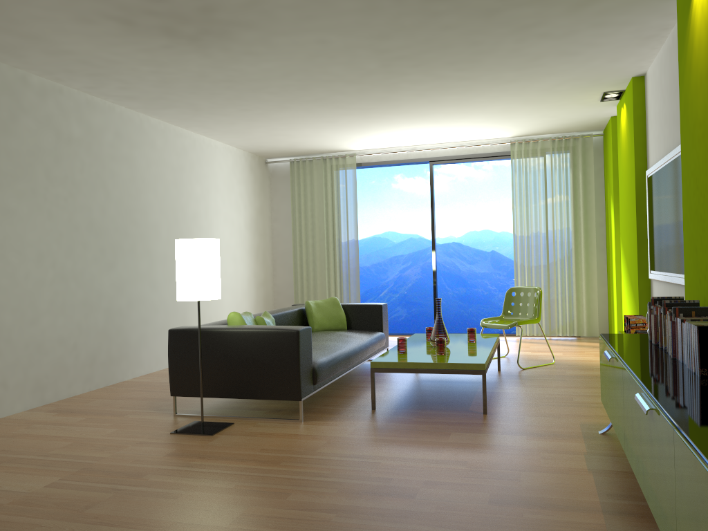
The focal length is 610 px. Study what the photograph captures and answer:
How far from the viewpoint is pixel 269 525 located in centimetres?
249

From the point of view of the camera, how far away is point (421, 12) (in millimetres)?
3902

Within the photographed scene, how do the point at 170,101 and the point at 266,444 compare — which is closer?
the point at 266,444

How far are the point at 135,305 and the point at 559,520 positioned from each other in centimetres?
469

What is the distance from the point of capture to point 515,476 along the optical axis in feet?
9.76

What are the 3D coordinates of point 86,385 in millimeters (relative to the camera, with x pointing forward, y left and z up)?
(5345, 2336, -1046)

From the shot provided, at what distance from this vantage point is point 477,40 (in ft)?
14.5

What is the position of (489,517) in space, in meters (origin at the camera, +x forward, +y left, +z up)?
(2.51, -0.56, -1.03)

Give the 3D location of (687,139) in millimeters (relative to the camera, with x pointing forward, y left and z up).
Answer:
(3573, -1944, 735)

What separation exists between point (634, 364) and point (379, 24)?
8.83 feet

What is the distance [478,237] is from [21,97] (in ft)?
36.5

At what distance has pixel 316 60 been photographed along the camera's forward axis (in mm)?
4756

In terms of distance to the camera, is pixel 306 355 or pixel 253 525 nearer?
pixel 253 525

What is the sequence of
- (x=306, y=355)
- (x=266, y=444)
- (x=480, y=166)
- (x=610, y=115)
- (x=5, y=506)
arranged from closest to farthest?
1. (x=5, y=506)
2. (x=266, y=444)
3. (x=306, y=355)
4. (x=610, y=115)
5. (x=480, y=166)

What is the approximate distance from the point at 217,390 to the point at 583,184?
5.56m

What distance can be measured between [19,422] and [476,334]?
3.82 metres

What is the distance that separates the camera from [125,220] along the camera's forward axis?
5.92 m

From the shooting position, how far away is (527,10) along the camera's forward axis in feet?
12.9

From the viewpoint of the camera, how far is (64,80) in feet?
16.6

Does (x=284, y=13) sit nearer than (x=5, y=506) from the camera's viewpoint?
No

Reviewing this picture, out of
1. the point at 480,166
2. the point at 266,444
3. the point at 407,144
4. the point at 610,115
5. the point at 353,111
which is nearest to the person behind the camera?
the point at 266,444

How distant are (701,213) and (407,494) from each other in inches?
85.5

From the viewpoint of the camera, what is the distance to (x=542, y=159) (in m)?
7.93
